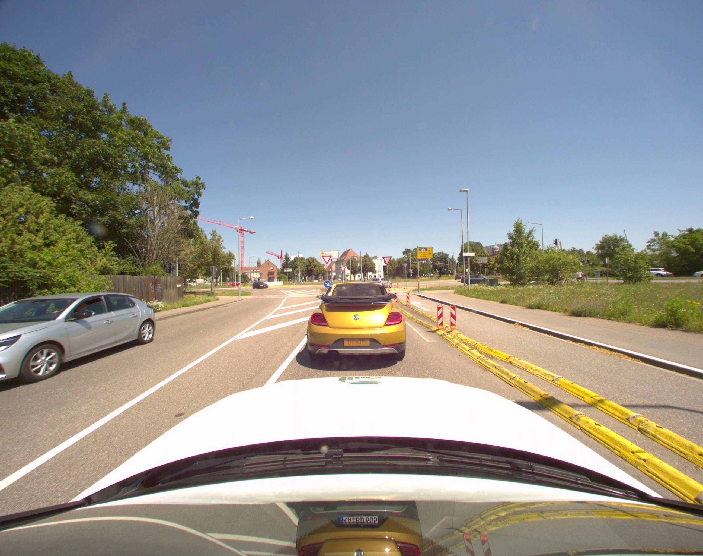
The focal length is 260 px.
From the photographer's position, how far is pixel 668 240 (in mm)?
45140

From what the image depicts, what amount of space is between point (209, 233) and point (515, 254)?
37465mm

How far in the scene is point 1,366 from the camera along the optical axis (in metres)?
4.42

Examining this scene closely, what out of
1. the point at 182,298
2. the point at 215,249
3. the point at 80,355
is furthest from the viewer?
the point at 215,249

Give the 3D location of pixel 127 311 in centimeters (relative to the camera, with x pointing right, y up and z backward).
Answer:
(-565, -86, -651)

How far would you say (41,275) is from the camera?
9.41m

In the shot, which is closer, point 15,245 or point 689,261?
point 15,245

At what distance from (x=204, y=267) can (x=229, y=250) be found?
3921 mm

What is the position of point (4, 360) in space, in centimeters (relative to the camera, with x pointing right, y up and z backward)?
(-586, -138, -438)

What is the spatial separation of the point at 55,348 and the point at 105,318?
3.76 ft

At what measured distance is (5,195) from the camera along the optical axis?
10277mm

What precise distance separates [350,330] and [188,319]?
1054 centimetres

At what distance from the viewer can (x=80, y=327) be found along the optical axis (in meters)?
5.18

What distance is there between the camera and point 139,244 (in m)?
17.3

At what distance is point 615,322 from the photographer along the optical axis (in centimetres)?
719

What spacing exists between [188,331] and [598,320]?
12640 mm

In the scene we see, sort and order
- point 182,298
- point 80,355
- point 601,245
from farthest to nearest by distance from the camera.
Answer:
point 601,245
point 182,298
point 80,355

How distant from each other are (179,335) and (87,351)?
2.71 metres

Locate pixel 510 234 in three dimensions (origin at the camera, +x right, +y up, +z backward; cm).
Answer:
(1397, 380, -2391)

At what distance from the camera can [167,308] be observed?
7.96 m

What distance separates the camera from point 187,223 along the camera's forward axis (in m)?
23.3

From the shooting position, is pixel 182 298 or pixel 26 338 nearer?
pixel 26 338

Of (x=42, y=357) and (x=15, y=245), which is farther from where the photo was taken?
(x=15, y=245)
